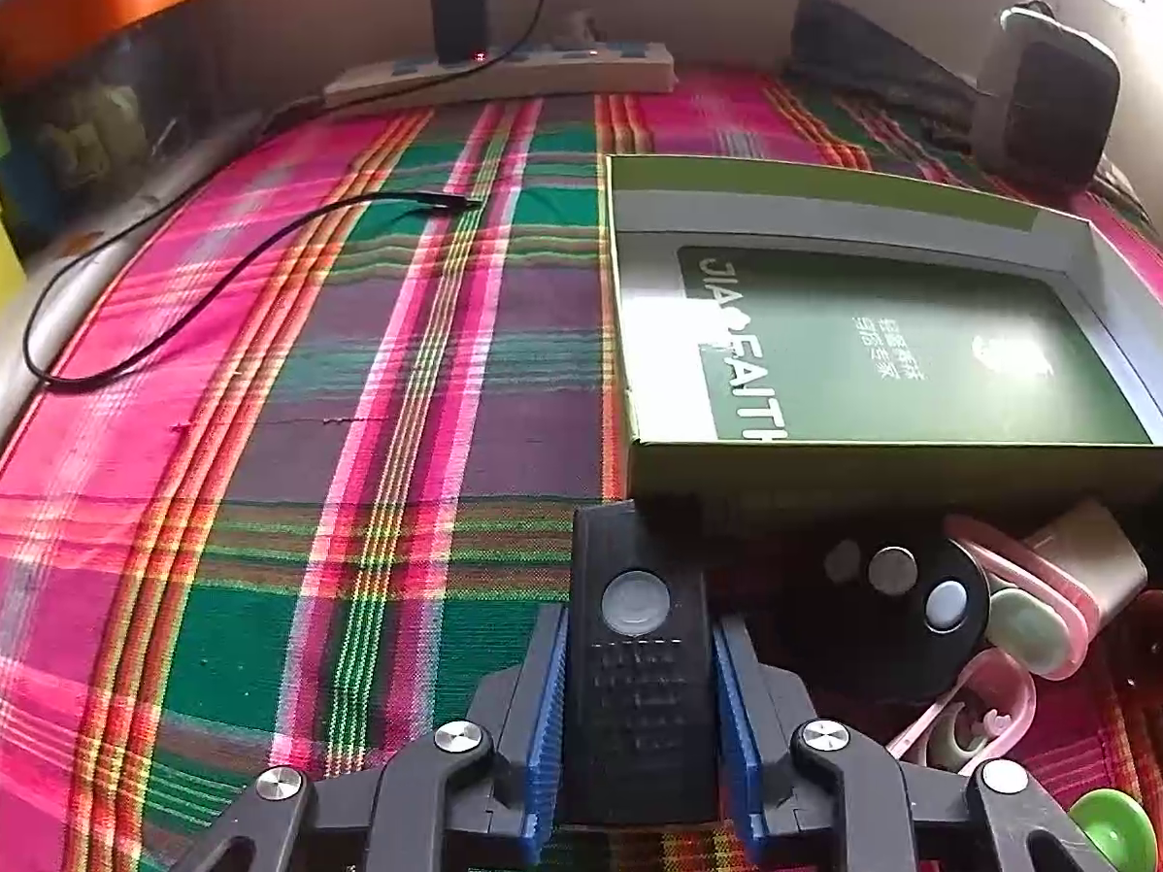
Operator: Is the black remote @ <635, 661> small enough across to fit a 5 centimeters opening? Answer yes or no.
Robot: Yes
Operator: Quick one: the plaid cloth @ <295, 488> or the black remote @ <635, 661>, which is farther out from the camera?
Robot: The plaid cloth, it's more distant.
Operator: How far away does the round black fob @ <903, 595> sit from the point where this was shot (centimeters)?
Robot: Depth: 11.4 centimeters.
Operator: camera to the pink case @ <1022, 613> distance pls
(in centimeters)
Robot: Roughly 10.3 centimeters.
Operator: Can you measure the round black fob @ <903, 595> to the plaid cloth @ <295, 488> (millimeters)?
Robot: roughly 155 millimeters
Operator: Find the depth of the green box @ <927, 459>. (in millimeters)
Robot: I'd say 120 millimeters.
